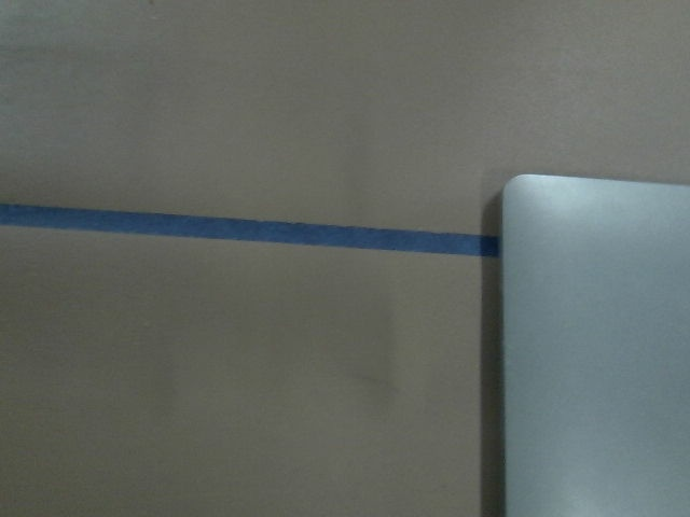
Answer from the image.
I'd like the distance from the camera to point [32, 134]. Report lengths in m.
0.232
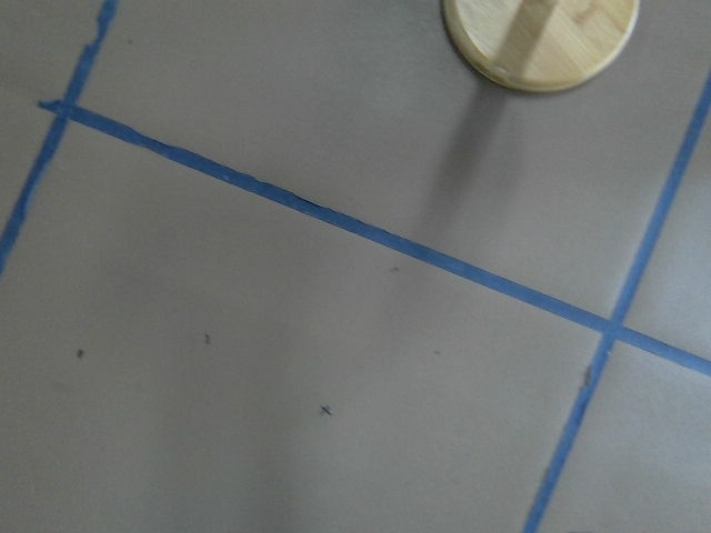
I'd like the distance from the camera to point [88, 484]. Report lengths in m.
0.342
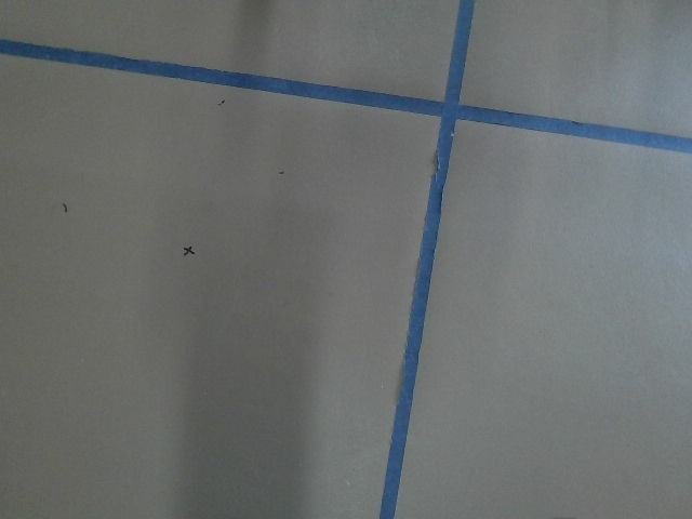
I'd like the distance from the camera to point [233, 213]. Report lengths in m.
0.353
